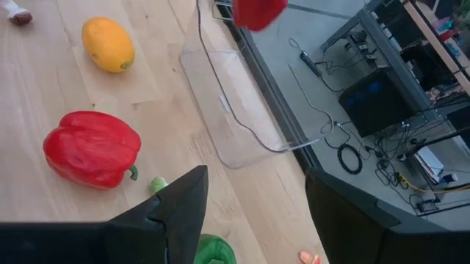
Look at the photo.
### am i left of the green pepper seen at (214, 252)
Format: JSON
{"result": false}

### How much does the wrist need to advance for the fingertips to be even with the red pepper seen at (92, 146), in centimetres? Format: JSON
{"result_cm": 10.8}

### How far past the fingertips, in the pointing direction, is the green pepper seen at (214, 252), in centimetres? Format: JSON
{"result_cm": 8.6}

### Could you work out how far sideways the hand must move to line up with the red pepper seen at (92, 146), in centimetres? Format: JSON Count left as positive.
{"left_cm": 14.7}

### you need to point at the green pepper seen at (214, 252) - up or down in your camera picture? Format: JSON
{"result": "down"}

